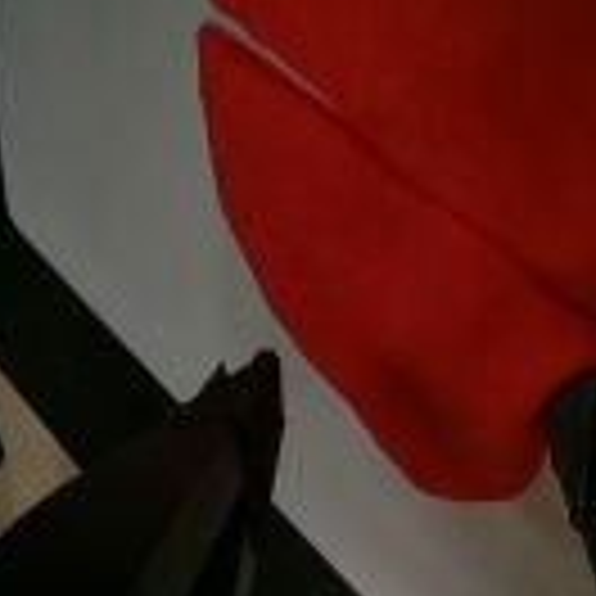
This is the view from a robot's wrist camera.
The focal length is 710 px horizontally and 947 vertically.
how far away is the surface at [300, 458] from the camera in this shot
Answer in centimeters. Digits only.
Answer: 21.3
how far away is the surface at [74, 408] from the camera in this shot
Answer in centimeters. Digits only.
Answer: 32.6
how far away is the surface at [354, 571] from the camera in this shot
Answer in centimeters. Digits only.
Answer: 21.3
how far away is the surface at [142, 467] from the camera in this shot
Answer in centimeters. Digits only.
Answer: 10.1
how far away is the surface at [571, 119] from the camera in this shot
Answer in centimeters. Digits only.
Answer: 10.9
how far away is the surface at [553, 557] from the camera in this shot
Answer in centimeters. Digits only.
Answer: 15.4
